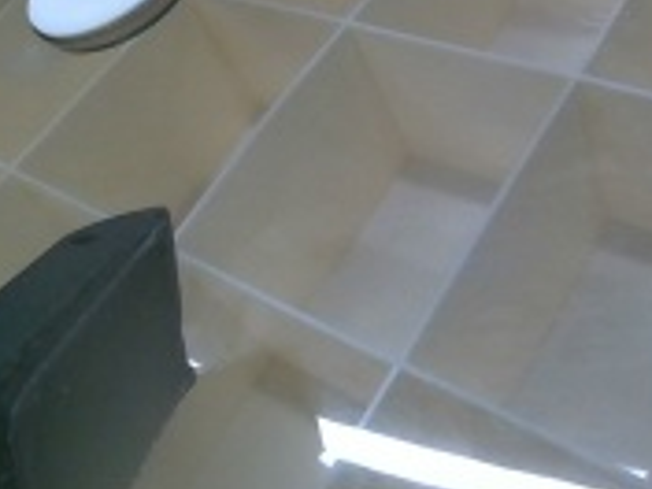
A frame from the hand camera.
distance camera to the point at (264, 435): 0.187 metres
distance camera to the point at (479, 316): 0.145 metres
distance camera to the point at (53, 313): 0.076 metres
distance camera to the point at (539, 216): 0.152 metres
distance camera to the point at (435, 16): 0.198 metres
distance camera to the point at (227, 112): 0.231 metres
